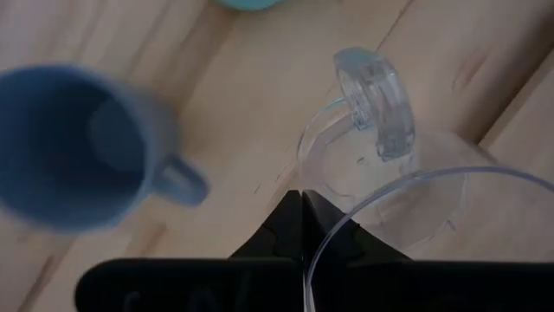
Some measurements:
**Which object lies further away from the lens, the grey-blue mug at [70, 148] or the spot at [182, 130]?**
the spot at [182, 130]

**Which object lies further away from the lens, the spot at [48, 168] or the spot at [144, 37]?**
the spot at [144, 37]

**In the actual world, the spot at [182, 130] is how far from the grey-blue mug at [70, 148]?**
80 millimeters

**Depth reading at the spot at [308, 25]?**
234 millimeters

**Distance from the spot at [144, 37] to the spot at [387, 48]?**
204 millimeters

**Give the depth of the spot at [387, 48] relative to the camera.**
246 millimeters

